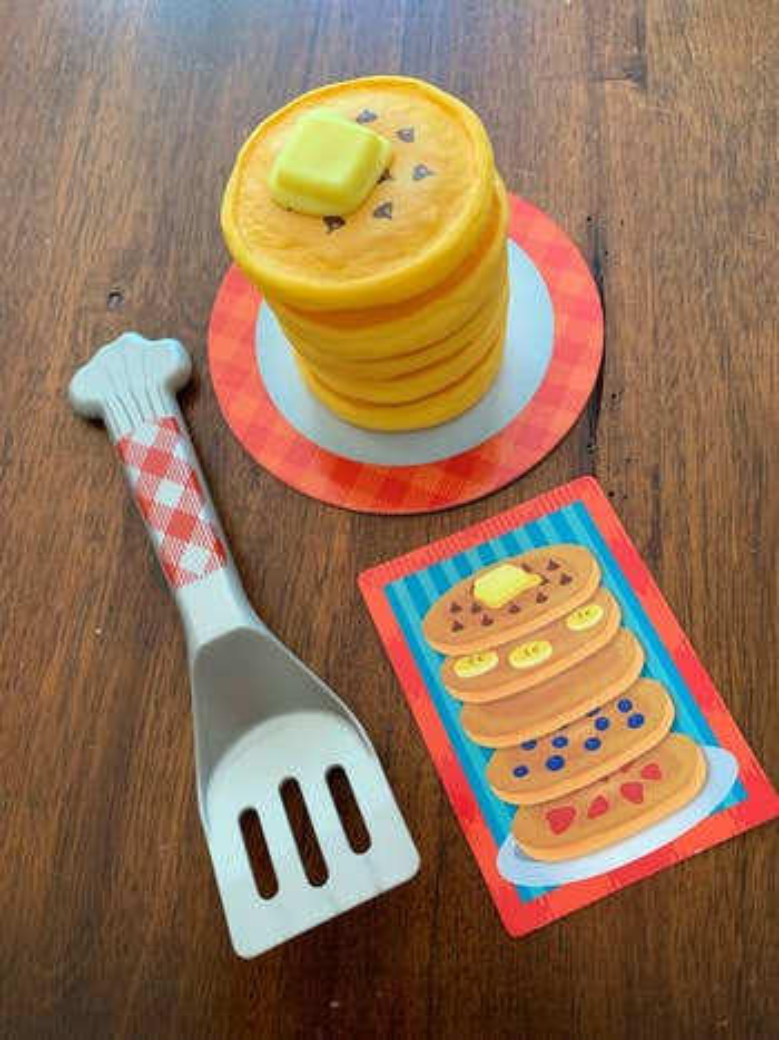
Length of the toy spatula at pixel (243, 680) (longest side), in millimetres?
219
Depth estimate for the yellow butter pat at pixel (328, 165), please. Answer in millimetres.
506
I need the actual distance from the toy spatula at pixel (243, 680) to the yellow butter pat at pixel (328, 165), not the on-screen one. Answer in millimetres.
182
will need to grip the yellow butter pat at pixel (328, 165), how wide is it
Answer in millimetres.
35
How wide is the plastic toy food at pixel (379, 246), so I know how far to open the claw, in millimetres?
86
Does the yellow plastic pancake at pixel (388, 217) measure wider than 200 millimeters across?
No.
